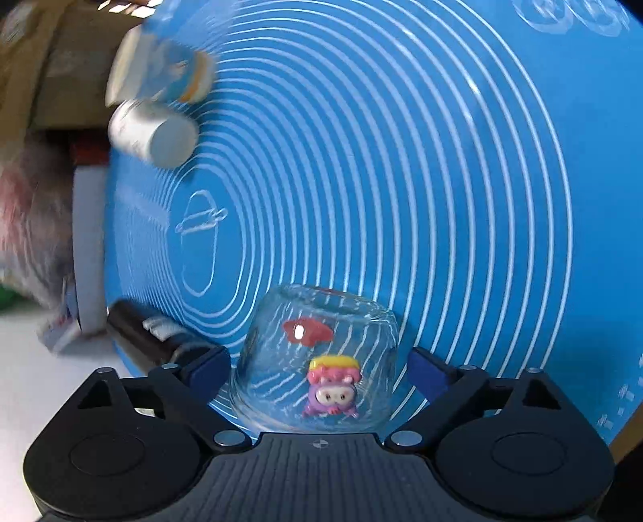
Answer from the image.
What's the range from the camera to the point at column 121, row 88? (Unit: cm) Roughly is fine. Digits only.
16
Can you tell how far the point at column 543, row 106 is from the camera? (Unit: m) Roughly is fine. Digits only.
0.09
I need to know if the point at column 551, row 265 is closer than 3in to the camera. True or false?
false
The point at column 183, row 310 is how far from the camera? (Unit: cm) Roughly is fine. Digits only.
29
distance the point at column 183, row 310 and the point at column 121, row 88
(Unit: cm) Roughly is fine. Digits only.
23
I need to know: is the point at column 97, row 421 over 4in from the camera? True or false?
false
